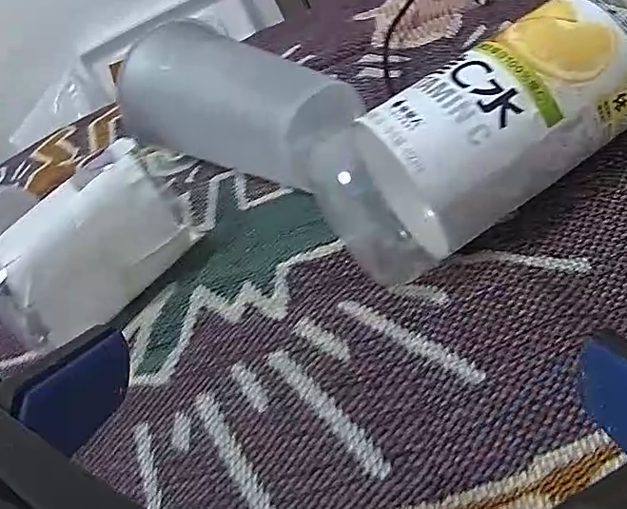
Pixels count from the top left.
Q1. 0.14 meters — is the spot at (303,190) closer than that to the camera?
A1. no

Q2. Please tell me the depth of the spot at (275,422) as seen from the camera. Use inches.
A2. 9.4 inches

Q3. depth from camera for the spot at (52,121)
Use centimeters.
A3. 159.5 centimeters

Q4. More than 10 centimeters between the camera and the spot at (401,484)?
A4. yes

